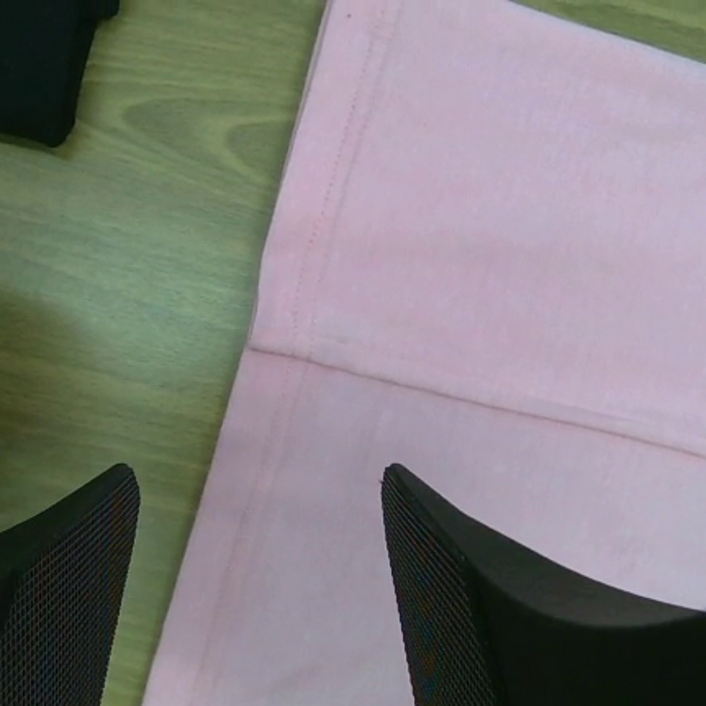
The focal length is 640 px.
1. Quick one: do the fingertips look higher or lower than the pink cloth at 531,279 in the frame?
Lower.
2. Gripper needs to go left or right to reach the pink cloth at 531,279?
Right.
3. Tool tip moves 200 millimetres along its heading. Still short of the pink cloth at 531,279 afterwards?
Nope.
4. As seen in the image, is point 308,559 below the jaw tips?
Yep.
